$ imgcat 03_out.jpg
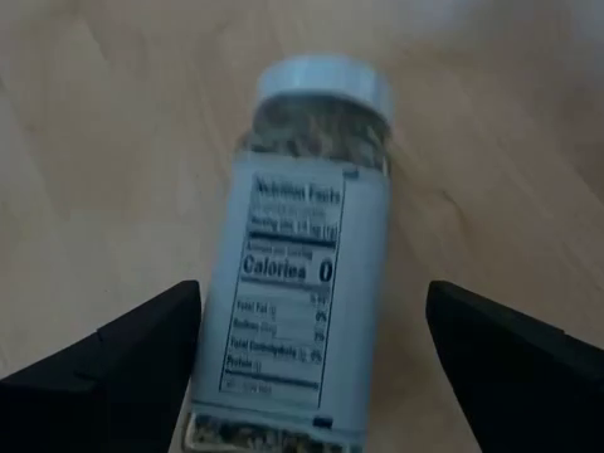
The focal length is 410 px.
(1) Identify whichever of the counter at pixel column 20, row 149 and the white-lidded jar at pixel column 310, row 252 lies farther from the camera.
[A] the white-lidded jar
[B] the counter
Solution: [B]
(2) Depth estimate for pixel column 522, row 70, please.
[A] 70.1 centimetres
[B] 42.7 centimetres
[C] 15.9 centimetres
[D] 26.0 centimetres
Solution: [C]
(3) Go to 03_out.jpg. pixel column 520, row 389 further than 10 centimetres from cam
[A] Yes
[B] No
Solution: [B]
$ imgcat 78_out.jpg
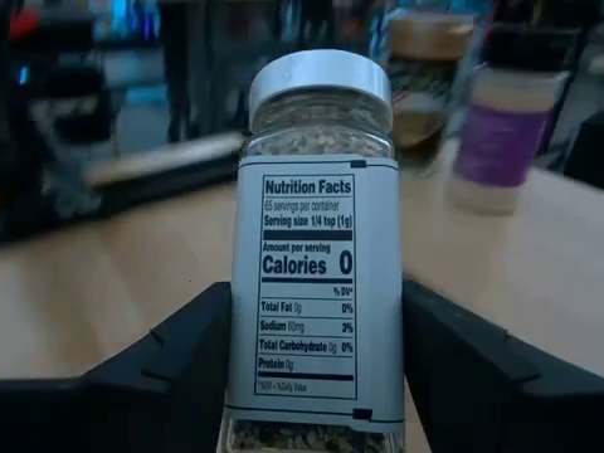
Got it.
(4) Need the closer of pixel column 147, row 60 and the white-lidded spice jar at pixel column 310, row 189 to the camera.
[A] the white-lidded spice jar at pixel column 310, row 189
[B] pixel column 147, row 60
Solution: [A]
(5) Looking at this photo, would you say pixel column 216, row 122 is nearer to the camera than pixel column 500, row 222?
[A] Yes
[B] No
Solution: [B]
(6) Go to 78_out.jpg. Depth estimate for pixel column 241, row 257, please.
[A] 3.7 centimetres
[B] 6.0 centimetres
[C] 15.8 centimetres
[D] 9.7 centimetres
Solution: [D]
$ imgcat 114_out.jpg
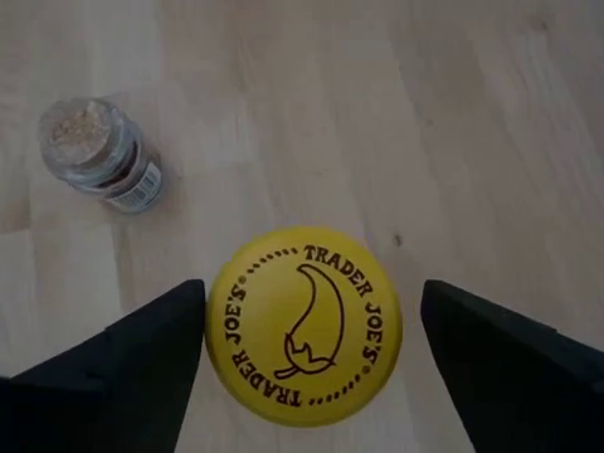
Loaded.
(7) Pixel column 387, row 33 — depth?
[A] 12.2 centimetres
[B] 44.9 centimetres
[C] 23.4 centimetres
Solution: [C]
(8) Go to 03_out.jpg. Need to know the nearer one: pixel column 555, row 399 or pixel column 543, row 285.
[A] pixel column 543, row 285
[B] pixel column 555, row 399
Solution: [B]
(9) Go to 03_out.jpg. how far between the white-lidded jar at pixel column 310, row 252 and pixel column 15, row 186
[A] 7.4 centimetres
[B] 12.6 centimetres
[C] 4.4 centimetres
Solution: [B]
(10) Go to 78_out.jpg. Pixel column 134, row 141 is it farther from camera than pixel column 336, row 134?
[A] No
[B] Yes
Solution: [B]
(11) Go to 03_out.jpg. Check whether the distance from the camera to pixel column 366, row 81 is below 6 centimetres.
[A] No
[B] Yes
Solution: [A]
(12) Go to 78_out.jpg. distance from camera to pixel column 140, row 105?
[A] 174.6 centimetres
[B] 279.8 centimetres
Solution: [B]
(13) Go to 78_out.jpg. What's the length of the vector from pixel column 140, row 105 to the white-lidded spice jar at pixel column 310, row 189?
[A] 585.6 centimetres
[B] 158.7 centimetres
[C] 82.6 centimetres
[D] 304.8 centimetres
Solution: [D]
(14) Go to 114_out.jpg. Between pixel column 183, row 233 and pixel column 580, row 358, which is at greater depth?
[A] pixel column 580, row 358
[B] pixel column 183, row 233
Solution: [B]
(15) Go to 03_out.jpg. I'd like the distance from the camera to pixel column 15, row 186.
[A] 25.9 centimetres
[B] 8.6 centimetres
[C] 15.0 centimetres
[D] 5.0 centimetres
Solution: [C]
